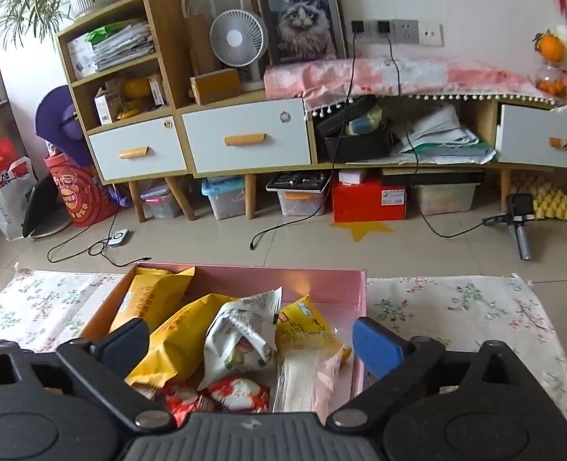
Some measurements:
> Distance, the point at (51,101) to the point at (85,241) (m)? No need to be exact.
About 0.59 metres
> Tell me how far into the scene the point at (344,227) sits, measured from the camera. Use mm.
About 1021 millimetres
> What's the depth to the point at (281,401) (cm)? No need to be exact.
About 21 centimetres
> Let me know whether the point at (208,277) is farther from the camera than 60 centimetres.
Nope
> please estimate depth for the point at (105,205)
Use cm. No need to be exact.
About 129 centimetres
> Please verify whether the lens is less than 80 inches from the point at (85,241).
Yep
